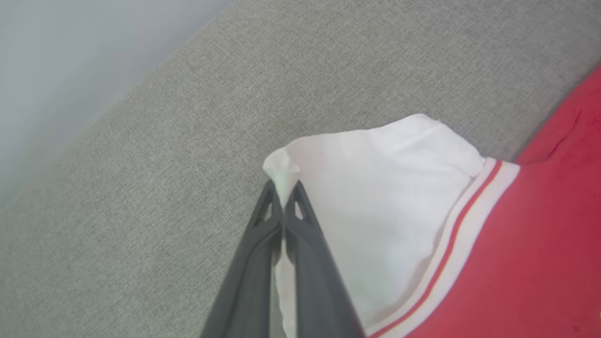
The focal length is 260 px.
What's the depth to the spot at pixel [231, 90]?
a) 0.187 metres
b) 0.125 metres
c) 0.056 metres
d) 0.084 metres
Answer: a)
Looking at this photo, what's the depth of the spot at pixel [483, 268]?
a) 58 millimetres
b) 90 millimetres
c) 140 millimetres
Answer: c)
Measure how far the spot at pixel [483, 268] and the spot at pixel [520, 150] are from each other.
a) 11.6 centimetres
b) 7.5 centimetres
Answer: b)
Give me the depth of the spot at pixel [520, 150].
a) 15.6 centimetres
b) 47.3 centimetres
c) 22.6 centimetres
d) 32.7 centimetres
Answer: a)
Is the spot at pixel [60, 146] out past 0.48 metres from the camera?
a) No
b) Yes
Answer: a)
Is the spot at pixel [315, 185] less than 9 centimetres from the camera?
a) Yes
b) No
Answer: b)
